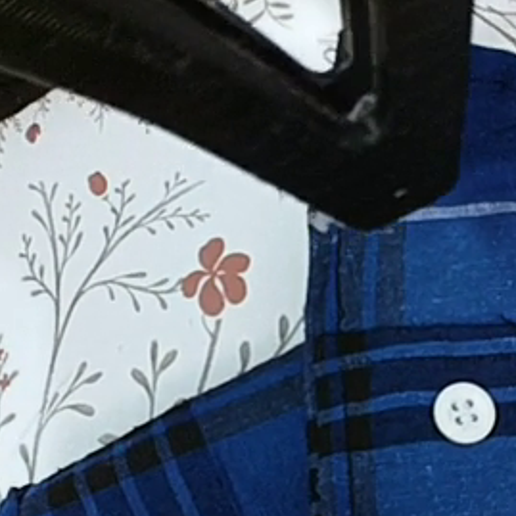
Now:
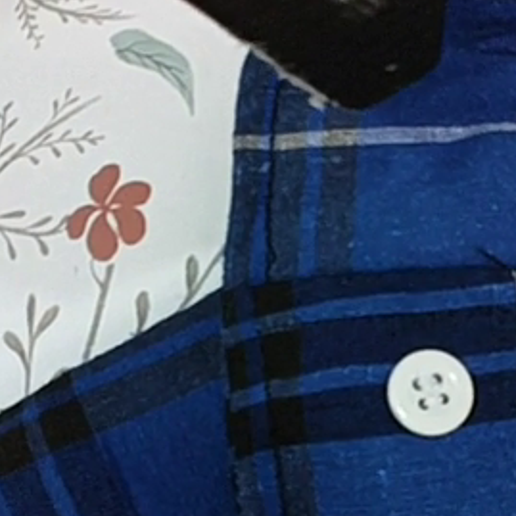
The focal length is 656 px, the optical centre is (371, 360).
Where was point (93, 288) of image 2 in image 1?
[205, 337]
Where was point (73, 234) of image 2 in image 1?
[188, 294]
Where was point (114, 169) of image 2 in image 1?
[219, 242]
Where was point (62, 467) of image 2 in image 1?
[184, 469]
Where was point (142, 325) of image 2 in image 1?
[245, 367]
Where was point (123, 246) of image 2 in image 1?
[229, 305]
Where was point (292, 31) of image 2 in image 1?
moved
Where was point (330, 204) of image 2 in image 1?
[389, 279]
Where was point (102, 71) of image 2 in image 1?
[205, 159]
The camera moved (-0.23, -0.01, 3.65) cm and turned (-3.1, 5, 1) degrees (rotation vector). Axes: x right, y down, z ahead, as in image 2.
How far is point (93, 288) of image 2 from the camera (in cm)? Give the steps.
Match in image 1: (205, 337)
Lens distortion: too large to triangulate
Estimated depth ≈ 11.7 cm
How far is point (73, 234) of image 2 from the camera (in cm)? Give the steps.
Match in image 1: (188, 294)
Lens distortion: too large to triangulate
Estimated depth ≈ 11.9 cm
